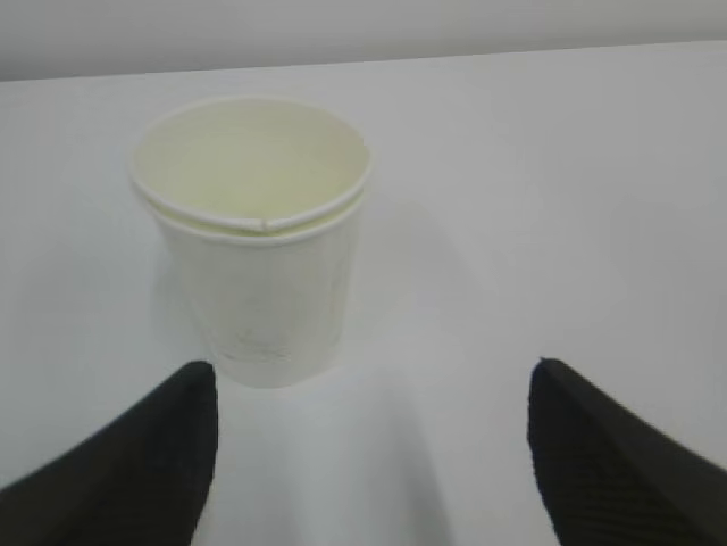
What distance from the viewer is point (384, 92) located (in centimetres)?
38.7

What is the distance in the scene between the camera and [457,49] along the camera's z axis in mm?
464

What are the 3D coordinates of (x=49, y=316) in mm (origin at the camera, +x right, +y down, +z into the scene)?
(-125, 25, 225)

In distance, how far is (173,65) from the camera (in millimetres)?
432

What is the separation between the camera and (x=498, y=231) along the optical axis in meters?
0.275

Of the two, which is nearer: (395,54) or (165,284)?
(165,284)

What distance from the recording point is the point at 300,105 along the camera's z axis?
0.637 feet

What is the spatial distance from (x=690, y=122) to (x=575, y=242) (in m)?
0.166

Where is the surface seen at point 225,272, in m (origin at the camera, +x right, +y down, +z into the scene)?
(-0.038, 0.005, 0.155)

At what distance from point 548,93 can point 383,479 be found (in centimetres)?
30.7

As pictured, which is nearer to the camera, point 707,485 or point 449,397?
point 707,485

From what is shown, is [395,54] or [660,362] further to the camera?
[395,54]

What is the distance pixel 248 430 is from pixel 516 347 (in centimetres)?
10.6

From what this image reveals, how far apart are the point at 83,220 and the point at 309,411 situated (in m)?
0.157

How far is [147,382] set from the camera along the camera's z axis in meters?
0.203

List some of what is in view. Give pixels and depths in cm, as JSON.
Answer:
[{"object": "paper cup", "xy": [251, 233], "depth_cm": 14.4}]

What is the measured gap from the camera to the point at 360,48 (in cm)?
44.8

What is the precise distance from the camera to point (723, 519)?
64 millimetres
